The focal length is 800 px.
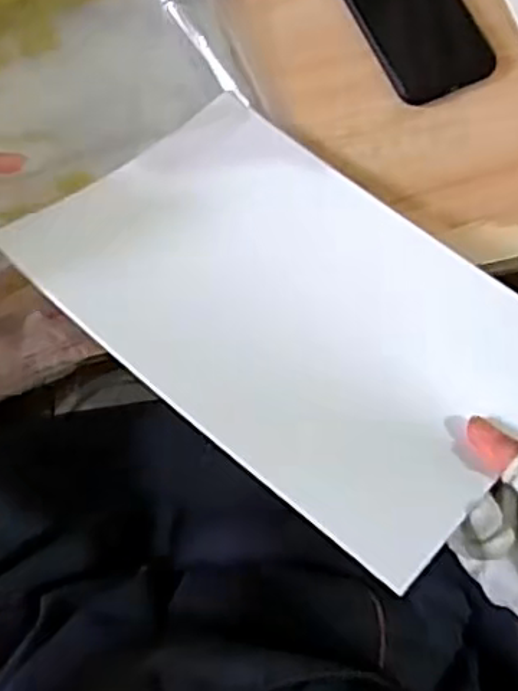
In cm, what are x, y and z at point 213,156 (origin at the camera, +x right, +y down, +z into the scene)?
(-3.1, -12.6, 52.3)

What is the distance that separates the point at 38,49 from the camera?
56.0 cm

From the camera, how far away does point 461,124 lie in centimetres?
57.4

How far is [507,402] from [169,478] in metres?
0.28

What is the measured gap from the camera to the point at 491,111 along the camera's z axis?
577 millimetres

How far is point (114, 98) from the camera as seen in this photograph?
55.4cm

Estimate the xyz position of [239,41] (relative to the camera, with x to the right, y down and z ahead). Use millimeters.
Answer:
(-15, -219, 566)

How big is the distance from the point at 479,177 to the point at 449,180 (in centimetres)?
2.2

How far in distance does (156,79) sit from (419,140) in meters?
0.19

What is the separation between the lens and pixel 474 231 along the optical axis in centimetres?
55.5

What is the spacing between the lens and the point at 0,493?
58.6 centimetres

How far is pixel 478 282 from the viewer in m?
0.49

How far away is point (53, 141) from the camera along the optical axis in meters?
0.54

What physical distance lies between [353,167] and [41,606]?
371mm

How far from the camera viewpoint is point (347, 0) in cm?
58.4

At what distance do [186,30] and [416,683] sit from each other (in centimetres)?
46.6

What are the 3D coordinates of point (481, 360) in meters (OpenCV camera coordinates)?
(0.124, 0.007, 0.467)

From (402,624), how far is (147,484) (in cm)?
21.2
